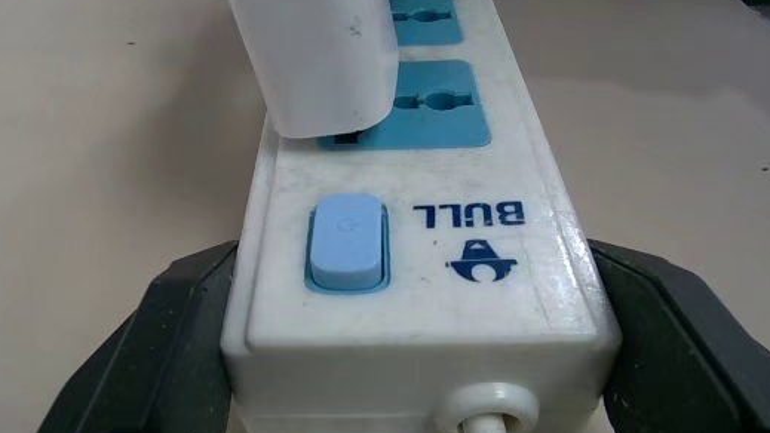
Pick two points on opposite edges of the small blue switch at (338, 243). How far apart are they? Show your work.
Real size ≈ 1.1 cm
Edges: (310, 243), (383, 243)
Size in pixels = 383 - 310 = 73 px
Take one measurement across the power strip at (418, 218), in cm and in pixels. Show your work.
Real size ≈ 6.0 cm
Edges: (231, 291), (555, 166)
Size in pixels = sqrt((555 - 231)^2 + (291 - 166)^2) = 347 px
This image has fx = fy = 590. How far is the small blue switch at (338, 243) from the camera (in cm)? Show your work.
Distance from the camera = focal length * real size / size in pixels = 590 * 1.1 / 73 = 8.9 cm
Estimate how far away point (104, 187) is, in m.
0.149
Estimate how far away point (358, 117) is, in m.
0.101
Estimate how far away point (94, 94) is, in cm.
18.1
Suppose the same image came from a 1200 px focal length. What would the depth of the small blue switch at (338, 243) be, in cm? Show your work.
Distance from the camera = focal length * real size / size in pixels = 1200 * 1.1 / 73 = 18.1 cm
